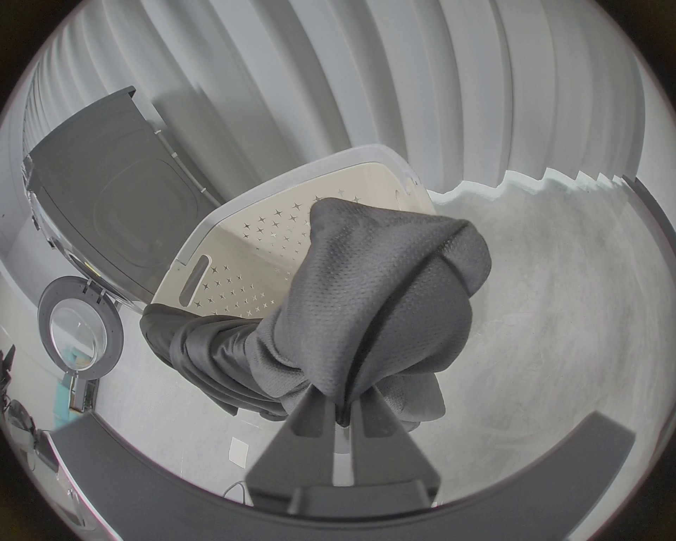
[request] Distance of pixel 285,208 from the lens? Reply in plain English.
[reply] 309 mm from the camera.
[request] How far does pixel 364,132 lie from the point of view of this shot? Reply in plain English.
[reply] Estimated at 476 mm.
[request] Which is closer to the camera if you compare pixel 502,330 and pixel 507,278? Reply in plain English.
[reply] The nearer one is pixel 502,330.
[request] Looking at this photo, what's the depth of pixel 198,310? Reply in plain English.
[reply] Close to 282 mm.
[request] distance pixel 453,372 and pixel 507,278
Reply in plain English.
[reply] My estimate is 278 mm.
